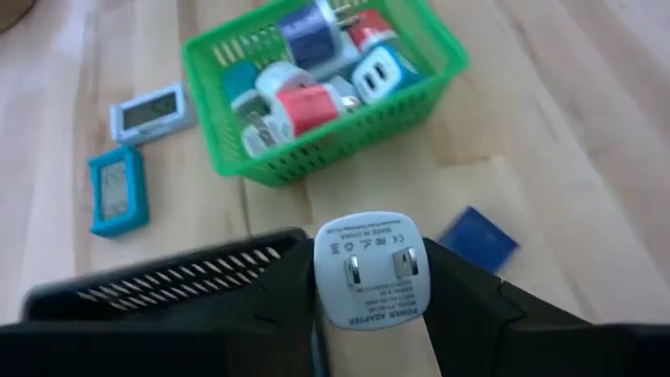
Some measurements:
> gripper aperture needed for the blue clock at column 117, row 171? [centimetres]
3.5 centimetres
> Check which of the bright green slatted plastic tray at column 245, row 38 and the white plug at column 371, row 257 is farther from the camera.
the bright green slatted plastic tray
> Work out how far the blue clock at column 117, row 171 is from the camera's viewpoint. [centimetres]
24.6 centimetres
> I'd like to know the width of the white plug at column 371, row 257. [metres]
0.030 metres
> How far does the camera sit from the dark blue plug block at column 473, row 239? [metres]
0.184 metres
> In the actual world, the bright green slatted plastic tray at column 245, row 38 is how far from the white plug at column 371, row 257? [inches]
8.0 inches
